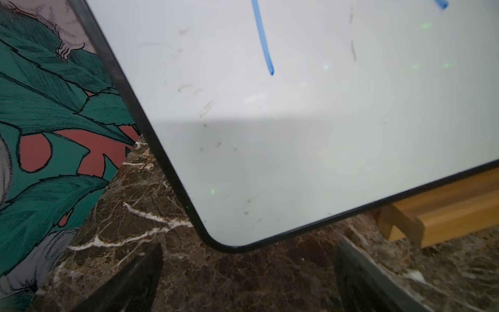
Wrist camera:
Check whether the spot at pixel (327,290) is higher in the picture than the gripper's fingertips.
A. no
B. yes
A
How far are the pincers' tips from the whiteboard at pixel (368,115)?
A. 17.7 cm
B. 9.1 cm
B
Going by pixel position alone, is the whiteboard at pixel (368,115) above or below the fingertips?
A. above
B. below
A
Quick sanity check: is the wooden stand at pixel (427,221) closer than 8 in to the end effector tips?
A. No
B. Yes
B
